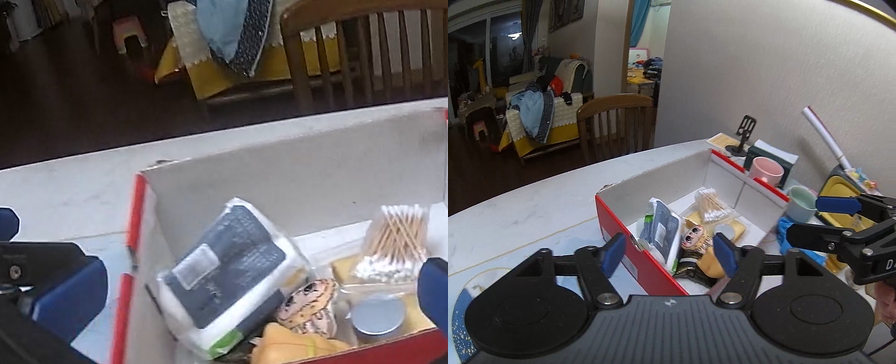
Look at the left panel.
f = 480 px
how far is the small round tin at x=377, y=317 from the spot at pixel x=88, y=219 in real life 37.1cm
Say the depth of the spot at pixel x=44, y=355. 6.8cm
does the small round tin at x=377, y=317 sit further than 24cm away from the lens yes
How much distance separates the camera from the spot at pixel x=297, y=306? 34.1cm
If I'm looking through this camera, how far away is the spot at pixel x=290, y=244? 37.5cm
quick q: the spot at pixel x=141, y=32 under 200cm from the cam? no
